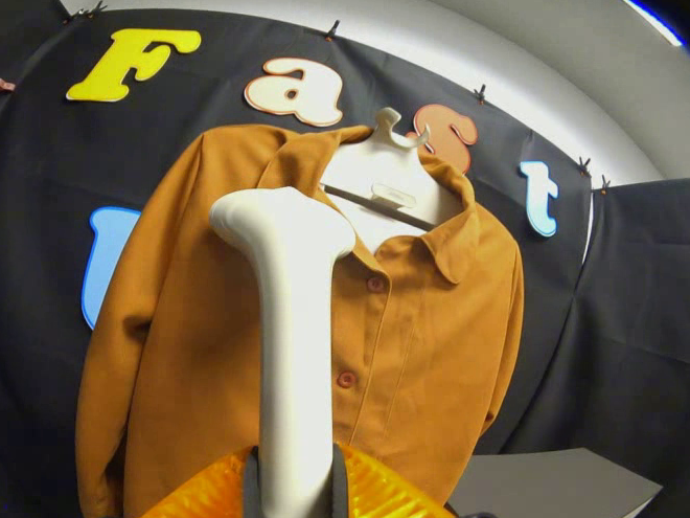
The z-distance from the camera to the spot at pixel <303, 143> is 29.6 centimeters.
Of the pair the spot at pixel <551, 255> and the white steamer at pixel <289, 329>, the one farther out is the spot at pixel <551, 255>.
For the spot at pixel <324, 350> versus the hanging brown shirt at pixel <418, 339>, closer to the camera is the spot at pixel <324, 350>.
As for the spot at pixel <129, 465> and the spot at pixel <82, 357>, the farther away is the spot at pixel <82, 357>.
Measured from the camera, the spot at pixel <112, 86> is 56.3 centimeters away.
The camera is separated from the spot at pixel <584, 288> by 97.2 centimeters.
